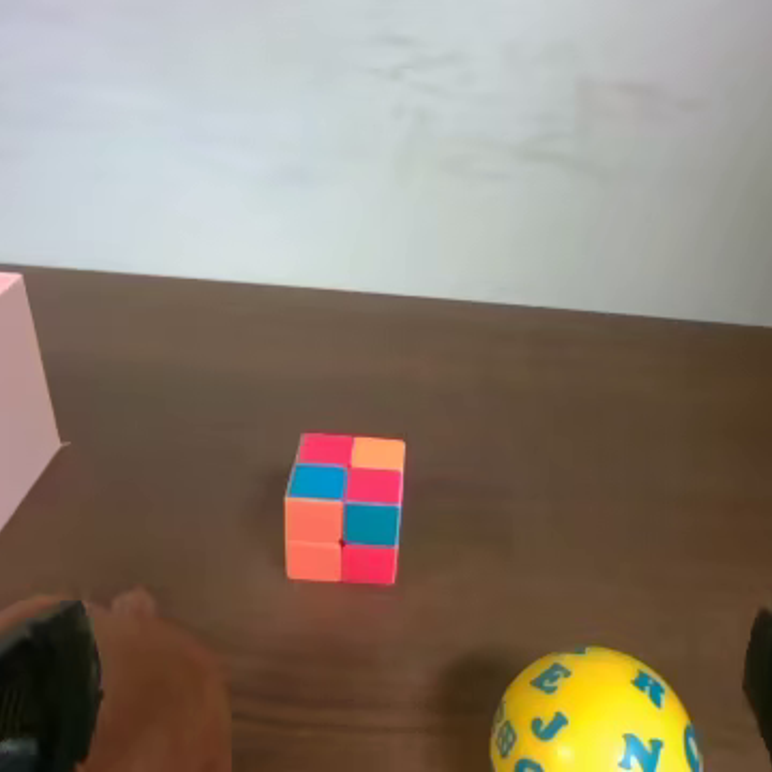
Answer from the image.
The gripper is lined up with the yellow letter ball once it moves 2 inches to the right and 4 inches down.
The photo places the colour cube seen at (344, 496) at a depth of 12 inches.
The side of the gripper that the colour cube seen at (344, 496) is on is the left.
The distance between the lens and the yellow letter ball is 8 inches.
